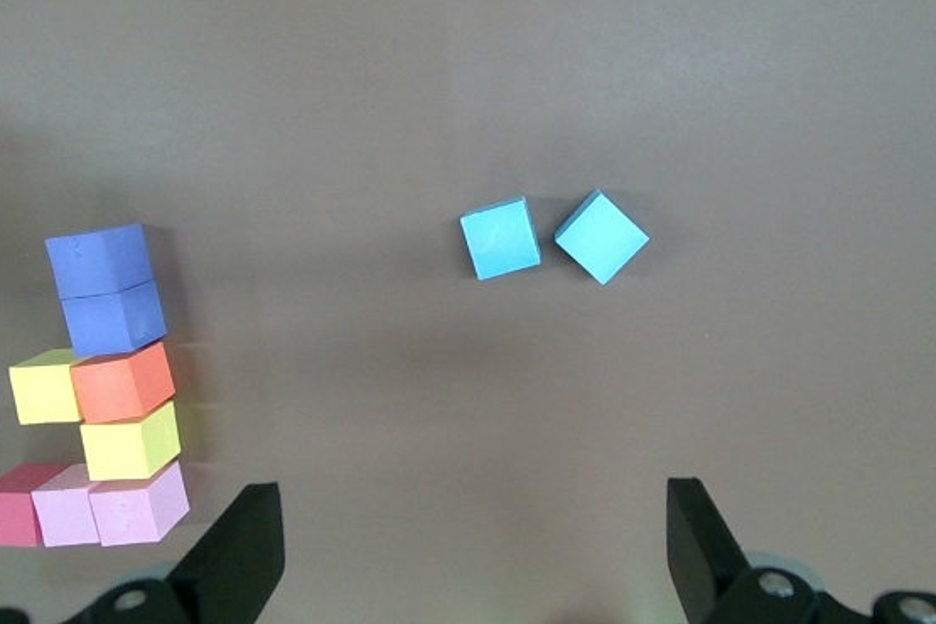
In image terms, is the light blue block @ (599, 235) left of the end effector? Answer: nope
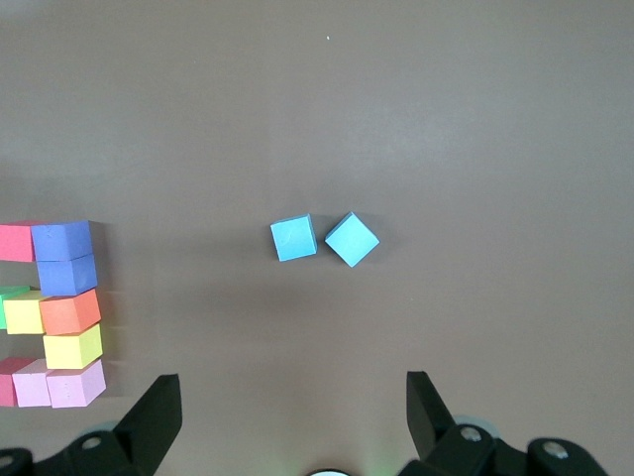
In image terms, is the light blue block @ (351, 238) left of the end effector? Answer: nope
